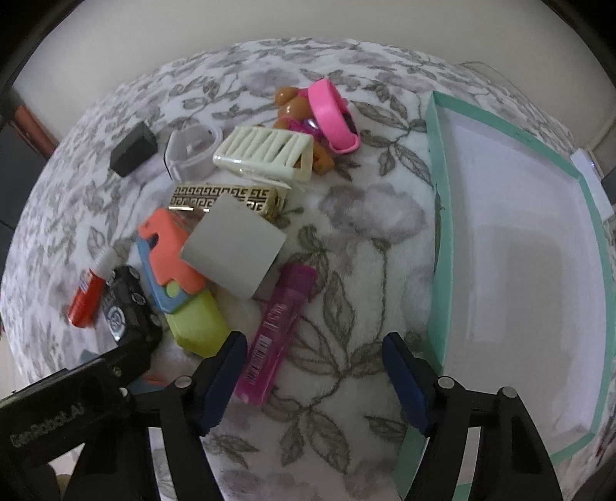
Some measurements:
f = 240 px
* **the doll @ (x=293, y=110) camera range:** 13.9 cm
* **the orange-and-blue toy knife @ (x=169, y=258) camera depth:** 12.0 cm
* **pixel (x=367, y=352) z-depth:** 12.0 cm
